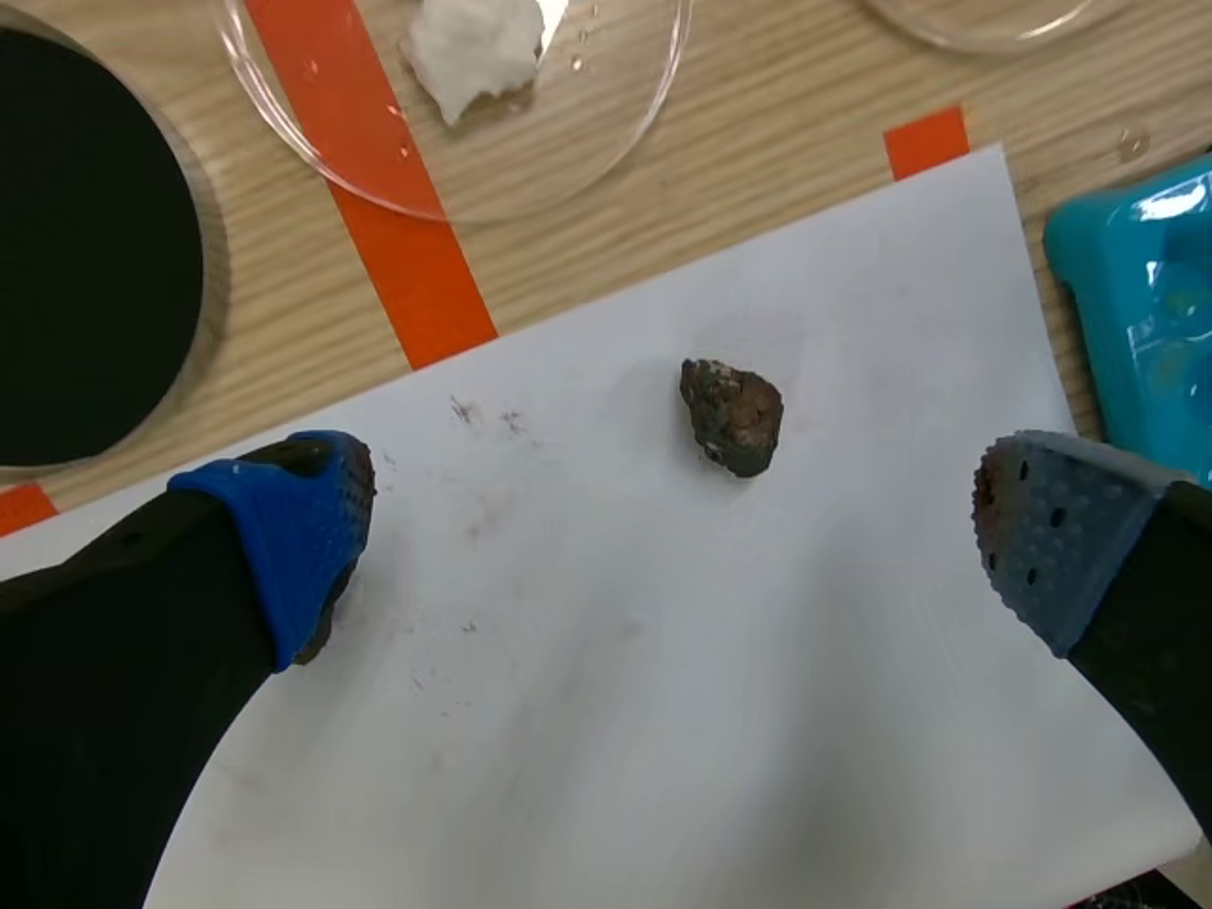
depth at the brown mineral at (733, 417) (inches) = 5.8
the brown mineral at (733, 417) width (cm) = 1.8
